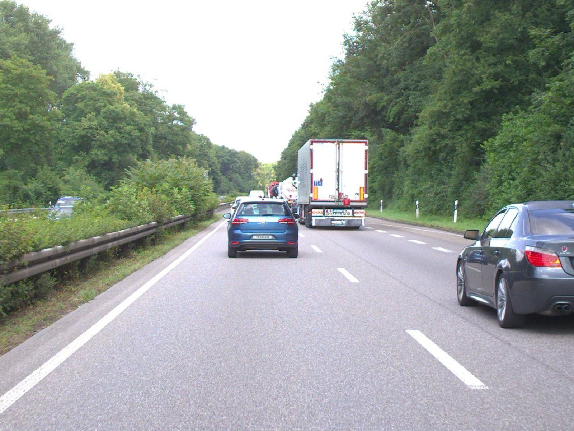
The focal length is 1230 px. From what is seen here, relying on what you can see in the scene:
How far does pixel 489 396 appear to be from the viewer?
9.29 metres

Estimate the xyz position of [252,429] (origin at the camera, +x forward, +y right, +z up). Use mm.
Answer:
(8000, -224, -1384)

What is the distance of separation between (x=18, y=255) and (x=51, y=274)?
3.39 meters

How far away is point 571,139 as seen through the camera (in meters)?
46.0

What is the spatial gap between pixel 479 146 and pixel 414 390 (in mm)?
59490

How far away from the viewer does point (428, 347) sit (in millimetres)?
12209

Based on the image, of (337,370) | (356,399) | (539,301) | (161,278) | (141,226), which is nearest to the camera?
(356,399)

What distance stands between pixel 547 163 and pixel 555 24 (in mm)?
16330

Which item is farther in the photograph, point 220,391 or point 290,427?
point 220,391

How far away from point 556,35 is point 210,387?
4603 centimetres

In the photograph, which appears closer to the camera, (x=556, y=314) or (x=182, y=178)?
(x=556, y=314)

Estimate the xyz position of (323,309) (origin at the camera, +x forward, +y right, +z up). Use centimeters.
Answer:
(1621, 48, -123)

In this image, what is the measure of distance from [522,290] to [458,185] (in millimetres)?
58300

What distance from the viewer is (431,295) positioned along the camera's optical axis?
1872 centimetres

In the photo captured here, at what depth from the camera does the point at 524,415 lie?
849 centimetres

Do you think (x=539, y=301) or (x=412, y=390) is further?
(x=539, y=301)

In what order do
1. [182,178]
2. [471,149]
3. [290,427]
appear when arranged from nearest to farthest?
[290,427], [182,178], [471,149]

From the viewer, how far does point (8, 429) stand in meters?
7.89

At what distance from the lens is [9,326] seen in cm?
1368

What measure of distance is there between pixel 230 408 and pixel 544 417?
217 cm

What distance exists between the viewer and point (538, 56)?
61.7m

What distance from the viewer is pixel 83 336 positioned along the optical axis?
12993 millimetres

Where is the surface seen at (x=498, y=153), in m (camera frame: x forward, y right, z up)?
(63.78, 10.93, 3.19)
